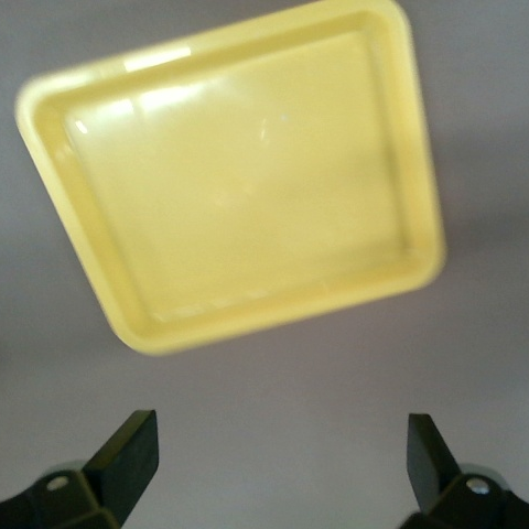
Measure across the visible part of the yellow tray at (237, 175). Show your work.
True span ~ 33.8 cm
Edges: (64, 225), (424, 129)
Span in the image = sqrt((424 - 64)**2 + (225 - 129)**2) = 373 px
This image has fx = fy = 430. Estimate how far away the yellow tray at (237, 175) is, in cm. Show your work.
Depth = focal length * true span / span in the image = 430 * 33.8 / 373 = 39.0 cm
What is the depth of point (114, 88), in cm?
36.5
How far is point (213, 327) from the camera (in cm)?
43.2
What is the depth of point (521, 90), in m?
0.392
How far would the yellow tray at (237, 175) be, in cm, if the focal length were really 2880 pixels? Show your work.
Depth = focal length * true span / span in the image = 2880 * 33.8 / 373 = 261.0 cm
